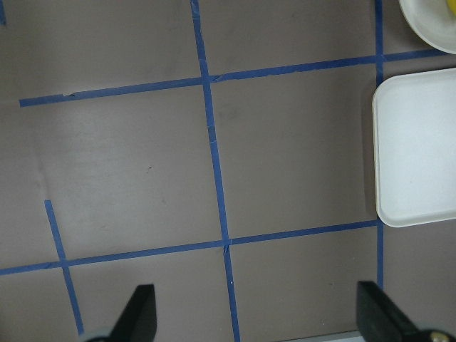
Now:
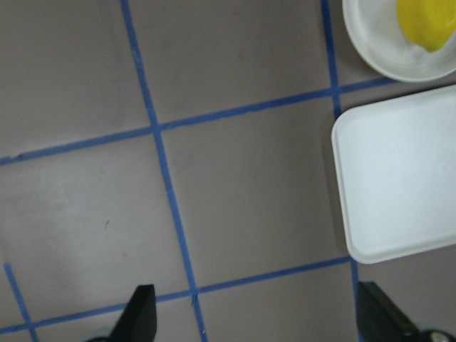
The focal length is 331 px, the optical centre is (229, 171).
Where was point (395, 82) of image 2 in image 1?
[438, 54]
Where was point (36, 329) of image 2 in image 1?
[70, 267]
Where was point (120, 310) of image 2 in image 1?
[153, 255]
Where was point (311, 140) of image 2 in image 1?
[352, 103]
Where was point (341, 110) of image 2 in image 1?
[383, 77]
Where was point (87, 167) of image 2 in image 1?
[137, 111]
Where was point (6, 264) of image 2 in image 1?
[47, 201]
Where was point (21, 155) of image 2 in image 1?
[73, 94]
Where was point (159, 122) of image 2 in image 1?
[209, 74]
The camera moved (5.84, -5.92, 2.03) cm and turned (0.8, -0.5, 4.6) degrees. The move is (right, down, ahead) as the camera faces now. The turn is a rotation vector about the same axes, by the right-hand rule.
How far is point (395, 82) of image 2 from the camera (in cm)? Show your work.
In image 1: (438, 54)
Lens distortion: small
Corrected for the turn = (438, 54) rotated by (-0.8, 0.5, -4.6) degrees = (431, 42)
Disparity in y = 42 - 82 = -40 px
Pixels from centre = 42 - 171 = -129 px
Depth = (focal length * move down - pixels from centre * move ahead) / disparity = (331 * (-5.92) - (-129) * 2.03) / (-40) = (-1959.52 - (-261.87)) / (-40) = -1697.65 / (-40) = 42.4 cm
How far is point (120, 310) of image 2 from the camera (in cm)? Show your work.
In image 1: (153, 255)
Lens distortion: small
Corrected for the turn = (153, 255) rotated by (-0.8, 0.5, -4.6) degrees = (163, 265)
Disparity in y = 265 - 310 = -45 px
Pixels from centre = 265 - 171 = 94 px
Depth = (focal length * move down - pixels from centre * move ahead) / disparity = (331 * (-5.92) - 94 * 2.03) / (-45) = (-1959.52 - 190.82) / (-45) = -2150.34 / (-45) = 47.8 cm
